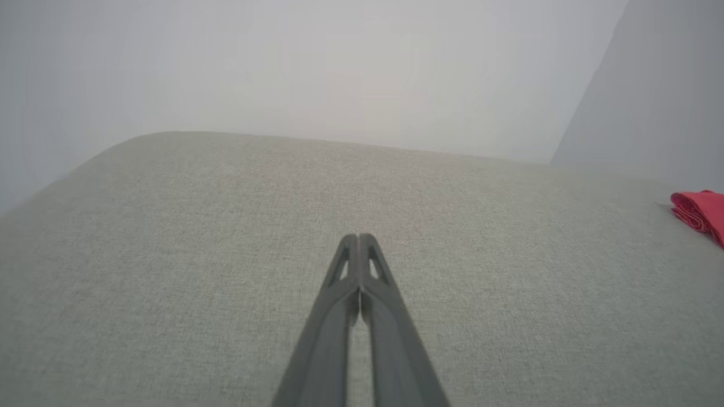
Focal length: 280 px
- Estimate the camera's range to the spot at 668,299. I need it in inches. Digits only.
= 9.8
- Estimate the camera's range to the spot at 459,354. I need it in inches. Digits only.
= 7.8
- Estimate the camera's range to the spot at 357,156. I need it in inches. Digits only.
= 16.7
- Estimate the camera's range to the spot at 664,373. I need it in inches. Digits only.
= 7.8
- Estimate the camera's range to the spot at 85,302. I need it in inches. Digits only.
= 7.8
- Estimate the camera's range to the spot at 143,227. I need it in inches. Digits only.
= 10.4
